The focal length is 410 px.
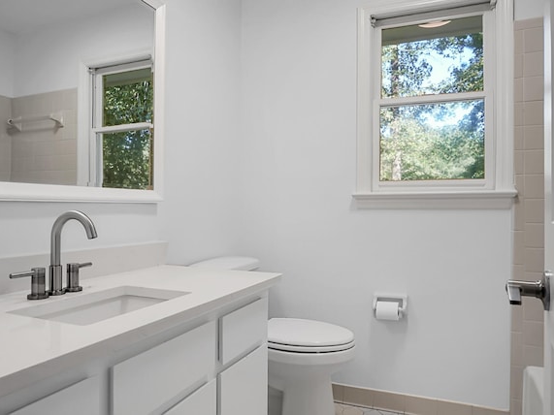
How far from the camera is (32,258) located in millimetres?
1207

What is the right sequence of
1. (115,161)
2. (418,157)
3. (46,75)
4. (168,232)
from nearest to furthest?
1. (46,75)
2. (115,161)
3. (168,232)
4. (418,157)

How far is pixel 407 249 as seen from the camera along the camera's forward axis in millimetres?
2114

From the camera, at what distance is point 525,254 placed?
1.91 meters

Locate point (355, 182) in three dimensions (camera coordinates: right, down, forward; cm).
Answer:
(43, -13, 221)

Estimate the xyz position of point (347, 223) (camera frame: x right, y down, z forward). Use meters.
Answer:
(0.39, 0.09, 2.22)

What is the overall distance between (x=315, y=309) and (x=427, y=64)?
57.9 inches

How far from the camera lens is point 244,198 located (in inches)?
97.1

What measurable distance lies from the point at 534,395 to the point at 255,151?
1.76 metres

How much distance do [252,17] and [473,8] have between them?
1224mm

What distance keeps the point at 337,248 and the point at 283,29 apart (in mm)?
1313

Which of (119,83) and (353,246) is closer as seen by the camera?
(119,83)

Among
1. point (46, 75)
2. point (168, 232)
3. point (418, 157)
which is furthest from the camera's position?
point (418, 157)

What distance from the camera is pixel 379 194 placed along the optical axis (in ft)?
6.96

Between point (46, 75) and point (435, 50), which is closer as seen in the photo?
point (46, 75)

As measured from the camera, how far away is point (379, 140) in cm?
224

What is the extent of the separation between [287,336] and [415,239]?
2.76ft

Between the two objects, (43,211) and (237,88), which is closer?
(43,211)

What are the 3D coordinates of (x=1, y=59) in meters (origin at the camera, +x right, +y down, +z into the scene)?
(-0.79, -0.43, 1.17)

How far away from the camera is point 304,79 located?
7.62ft

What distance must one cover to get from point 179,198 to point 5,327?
44.5 inches

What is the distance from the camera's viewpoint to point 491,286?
1.97 metres

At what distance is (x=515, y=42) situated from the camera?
1922 millimetres
